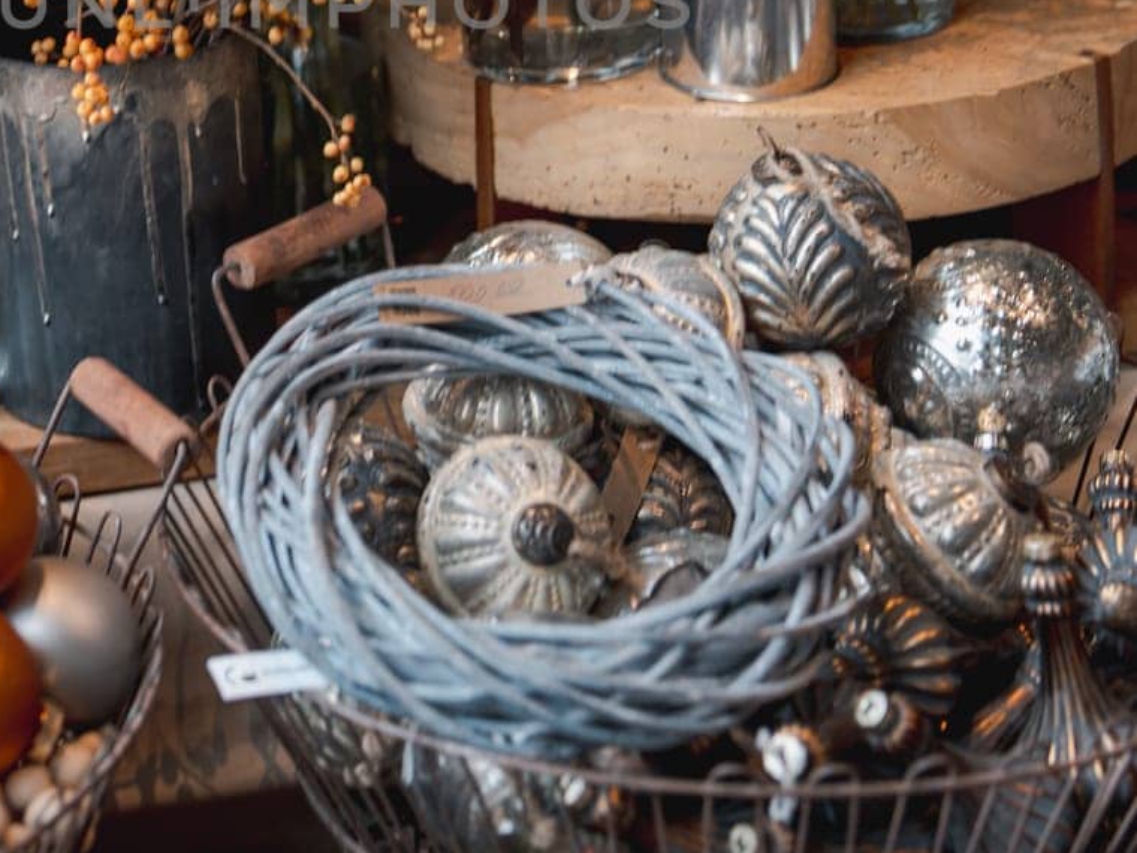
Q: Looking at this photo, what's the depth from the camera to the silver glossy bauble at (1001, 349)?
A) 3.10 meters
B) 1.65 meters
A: B
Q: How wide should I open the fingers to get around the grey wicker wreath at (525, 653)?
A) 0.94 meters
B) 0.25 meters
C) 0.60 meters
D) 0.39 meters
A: B
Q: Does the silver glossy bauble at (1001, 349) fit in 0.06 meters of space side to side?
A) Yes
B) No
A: B
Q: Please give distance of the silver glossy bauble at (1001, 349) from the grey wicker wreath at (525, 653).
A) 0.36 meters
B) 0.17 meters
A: A
